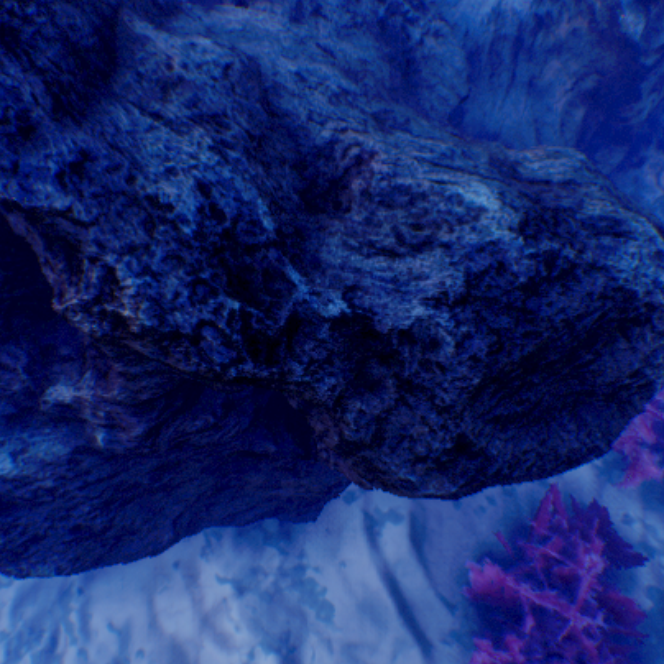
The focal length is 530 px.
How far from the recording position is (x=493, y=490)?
5672mm

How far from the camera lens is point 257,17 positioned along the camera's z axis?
3.75 meters

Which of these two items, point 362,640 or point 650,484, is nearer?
point 362,640

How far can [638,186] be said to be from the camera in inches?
261

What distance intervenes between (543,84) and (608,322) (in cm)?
364

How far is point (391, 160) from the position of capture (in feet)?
9.60

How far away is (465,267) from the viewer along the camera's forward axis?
8.28ft

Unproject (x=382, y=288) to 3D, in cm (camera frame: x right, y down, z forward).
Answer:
(24, -21, 256)

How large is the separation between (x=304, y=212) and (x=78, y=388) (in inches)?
69.8

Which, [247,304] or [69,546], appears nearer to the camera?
[247,304]

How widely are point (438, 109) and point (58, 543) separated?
4.54 metres

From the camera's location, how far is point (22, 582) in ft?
18.8

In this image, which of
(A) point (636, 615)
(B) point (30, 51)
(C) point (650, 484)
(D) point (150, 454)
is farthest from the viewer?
(C) point (650, 484)

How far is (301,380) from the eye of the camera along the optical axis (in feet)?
8.21

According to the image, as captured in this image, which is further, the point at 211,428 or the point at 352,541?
the point at 352,541

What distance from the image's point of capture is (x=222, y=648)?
15.9ft

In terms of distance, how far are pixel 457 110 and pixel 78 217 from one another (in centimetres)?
411

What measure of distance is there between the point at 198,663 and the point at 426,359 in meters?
4.10

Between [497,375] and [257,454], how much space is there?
1.95m

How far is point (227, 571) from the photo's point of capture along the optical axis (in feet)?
17.2

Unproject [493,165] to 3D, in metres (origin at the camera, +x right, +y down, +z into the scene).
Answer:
(0.93, -0.95, 3.08)

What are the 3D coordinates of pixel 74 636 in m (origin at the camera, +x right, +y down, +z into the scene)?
(-2.61, 3.10, 5.16)

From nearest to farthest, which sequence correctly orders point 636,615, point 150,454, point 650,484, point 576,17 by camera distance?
point 150,454, point 636,615, point 576,17, point 650,484
